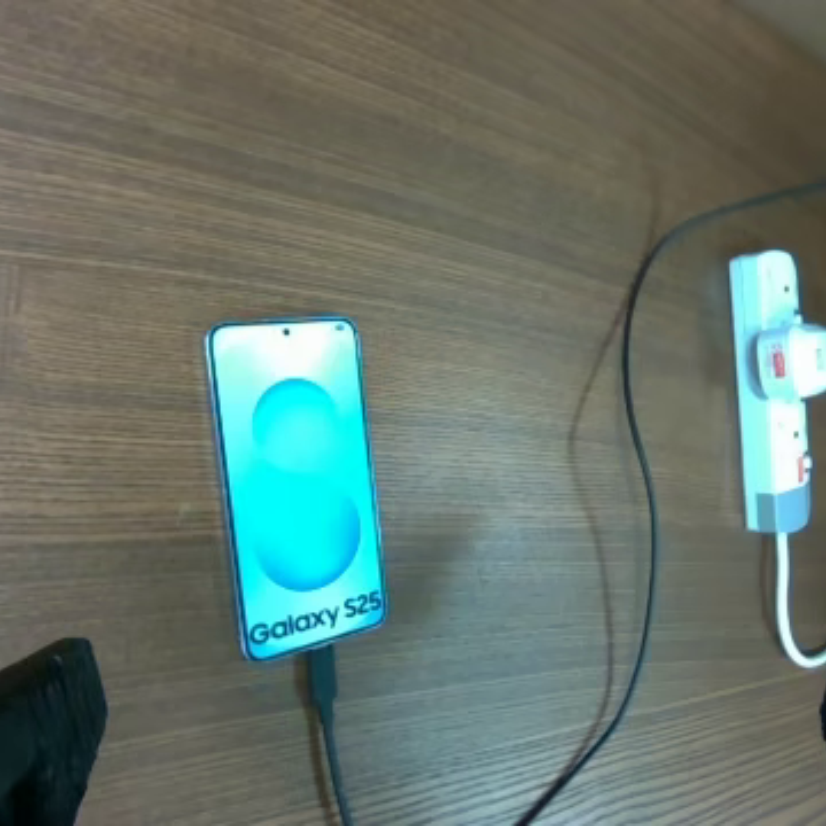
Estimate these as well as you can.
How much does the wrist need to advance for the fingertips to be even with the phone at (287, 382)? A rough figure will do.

23cm

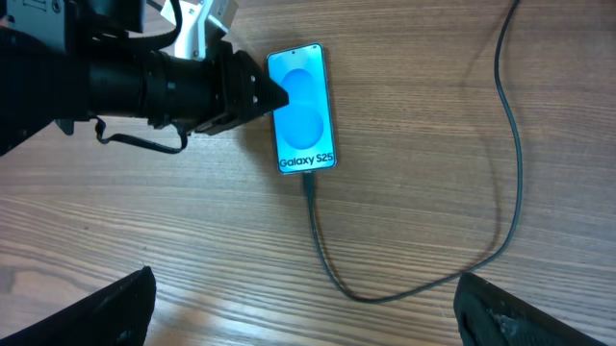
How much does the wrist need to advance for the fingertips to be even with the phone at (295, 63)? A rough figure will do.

32cm

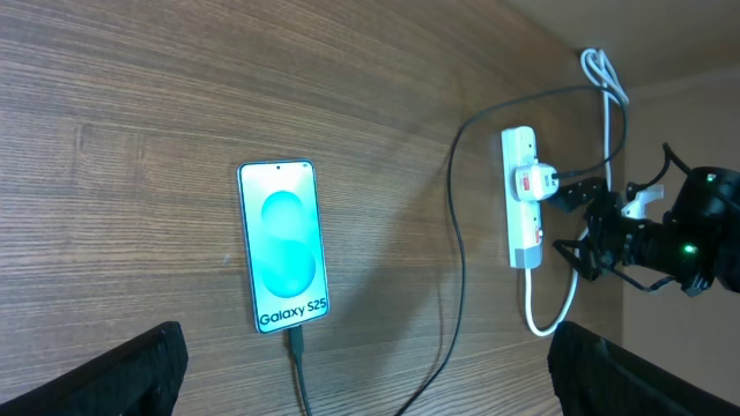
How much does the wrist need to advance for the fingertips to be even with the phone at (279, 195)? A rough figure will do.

23cm

